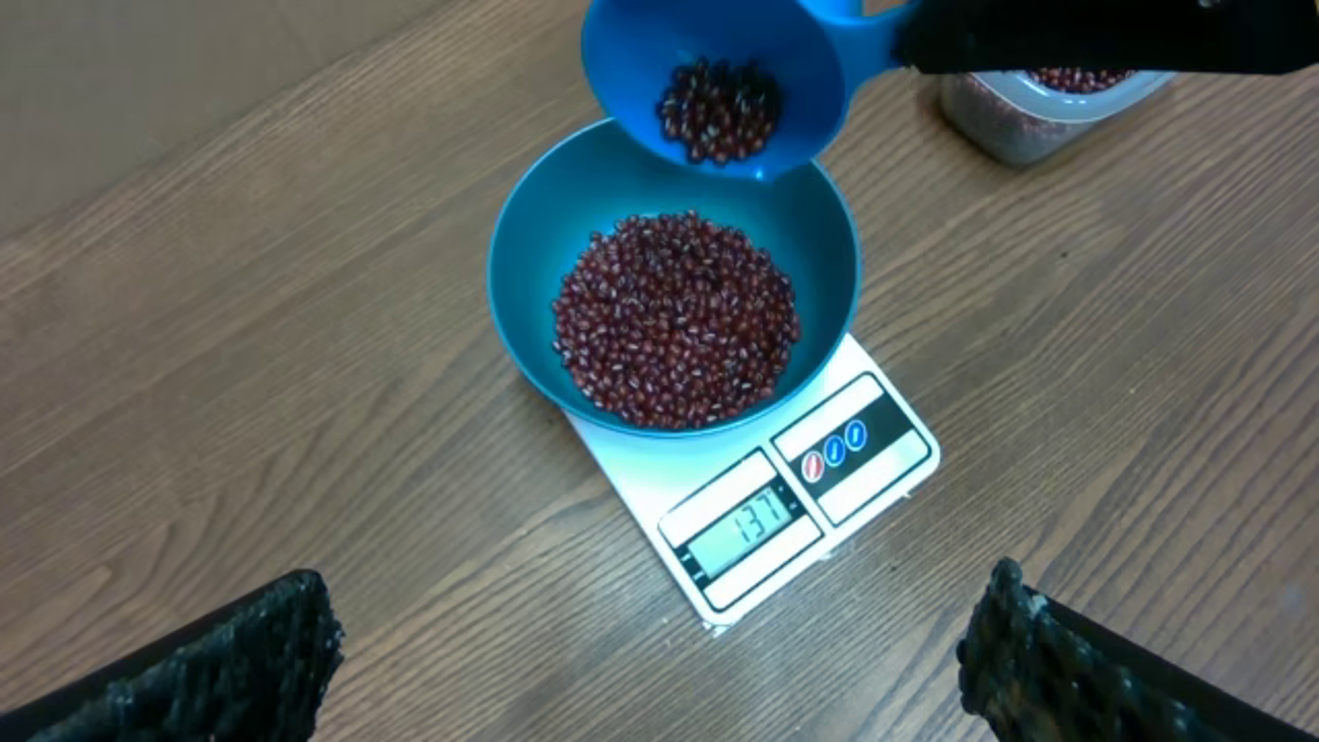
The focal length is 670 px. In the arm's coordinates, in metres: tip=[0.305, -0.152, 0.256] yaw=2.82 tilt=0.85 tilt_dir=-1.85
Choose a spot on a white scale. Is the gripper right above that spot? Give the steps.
White scale: at (753, 495)
Where the gripper would land: (684, 639)
Error right in the picture ≈ 0.036 m
Error up in the picture ≈ 0.069 m
Picture right, in the arm's axes = (cos(yaw), sin(yaw)) = (cos(2.82), sin(2.82)) = (-0.949, 0.316)
Picture up, in the arm's axes = (-sin(yaw), cos(yaw)) = (-0.316, -0.949)
Move = error right · picture right + error up · picture up = 0.036 · (-0.949, 0.316) + 0.069 · (-0.316, -0.949) = (-0.056, -0.054) m
Target = tip + move = (0.305, -0.152) + (-0.056, -0.054) = (0.249, -0.206) m
Distance to move = √((-0.056)² + (-0.054)²) = 0.078 m
Lined up (within 0.02 m)? 0.078 ≥ 0.02, so no
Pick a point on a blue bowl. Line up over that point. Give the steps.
Blue bowl: at (598, 182)
Where the gripper would land: (684, 639)
Error right in the picture ≈ -0.042 m
Error up in the picture ≈ 0.222 m
Picture right, in the arm's axes = (cos(yaw), sin(yaw)) = (cos(2.82), sin(2.82)) = (-0.949, 0.316)
Picture up, in the arm's axes = (-sin(yaw), cos(yaw)) = (-0.316, -0.949)
Move = error right · picture right + error up · picture up = -0.042 · (-0.949, 0.316) + 0.222 · (-0.316, -0.949) = (-0.030, -0.224) m
Target = tip + move = (0.305, -0.152) + (-0.030, -0.224) = (0.275, -0.376) m
Distance to move = √((-0.030)² + (-0.224)²) = 0.226 m
Lined up before the move (within 0.02 m)? 0.226 ≥ 0.02, so no
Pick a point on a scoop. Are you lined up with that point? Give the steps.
Scoop: at (821, 44)
Where the gripper would land: (684, 639)
Error right in the picture ≈ 0.043 m
Error up in the picture ≈ 0.150 m
Picture right, in the arm's axes = (cos(yaw), sin(yaw)) = (cos(2.82), sin(2.82)) = (-0.949, 0.316)
Picture up, in the arm's axes = (-sin(yaw), cos(yaw)) = (-0.316, -0.949)
Move = error right · picture right + error up · picture up = 0.043 · (-0.949, 0.316) + 0.150 · (-0.316, -0.949) = (-0.088, -0.129) m
Target = tip + move = (0.305, -0.152) + (-0.088, -0.129) = (0.217, -0.281) m
Distance to move = √((-0.088)² + (-0.129)²) = 0.156 m
Lined up (within 0.02 m)? 0.156 ≥ 0.02, so no
